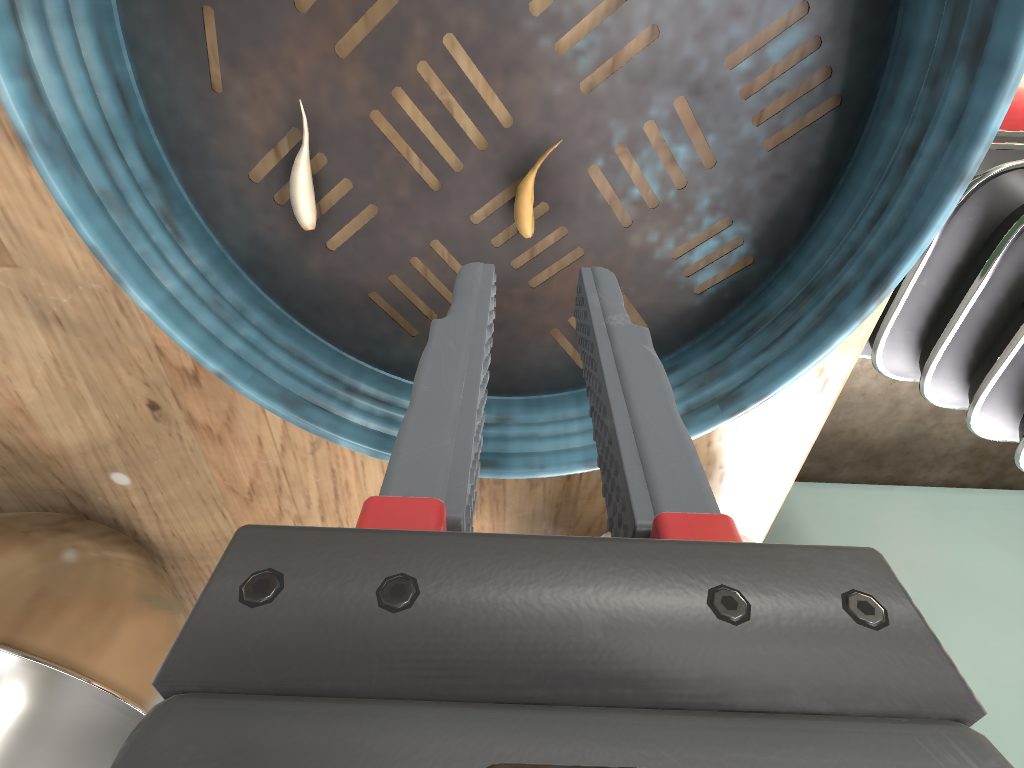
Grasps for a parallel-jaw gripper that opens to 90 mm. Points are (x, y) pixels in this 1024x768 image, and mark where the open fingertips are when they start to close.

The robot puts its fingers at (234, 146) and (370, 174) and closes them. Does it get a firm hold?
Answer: Yes

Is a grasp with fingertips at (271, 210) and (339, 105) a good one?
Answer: No

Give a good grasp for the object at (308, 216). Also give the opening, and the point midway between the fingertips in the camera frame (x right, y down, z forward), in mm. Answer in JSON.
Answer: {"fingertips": [[272, 166], [341, 190]], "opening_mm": 25, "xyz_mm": [-76, -76, 191]}

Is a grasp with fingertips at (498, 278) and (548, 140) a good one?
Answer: No

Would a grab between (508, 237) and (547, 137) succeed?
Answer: No

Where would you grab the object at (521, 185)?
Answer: [[488, 176], [566, 200]]

